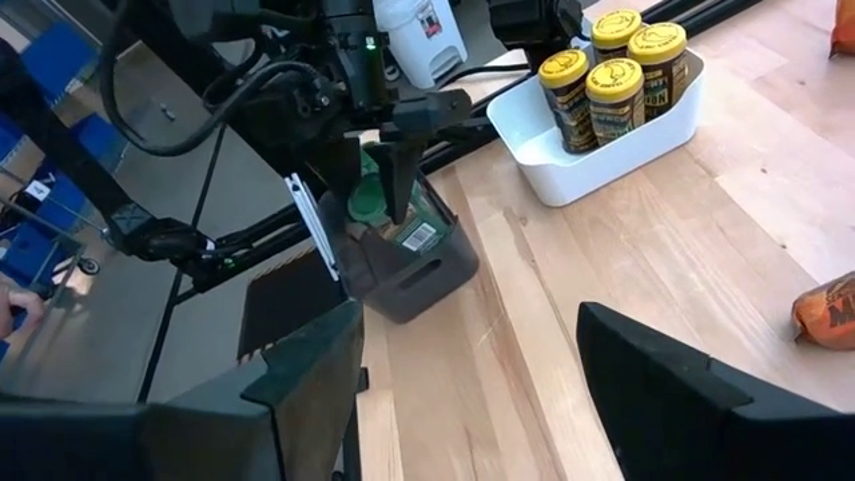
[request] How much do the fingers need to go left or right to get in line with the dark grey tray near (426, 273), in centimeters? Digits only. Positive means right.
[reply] -1.3
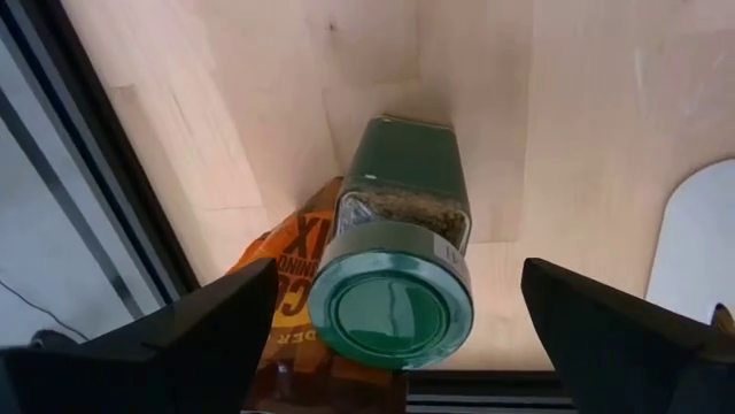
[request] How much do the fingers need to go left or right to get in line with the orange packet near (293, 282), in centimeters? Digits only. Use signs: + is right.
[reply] -4.0
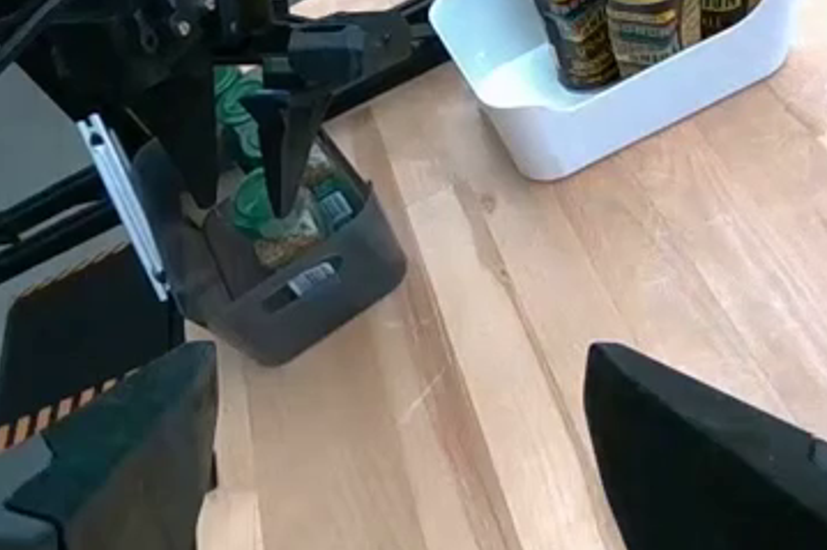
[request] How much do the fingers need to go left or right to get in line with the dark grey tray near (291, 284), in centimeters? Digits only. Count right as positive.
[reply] -3.3
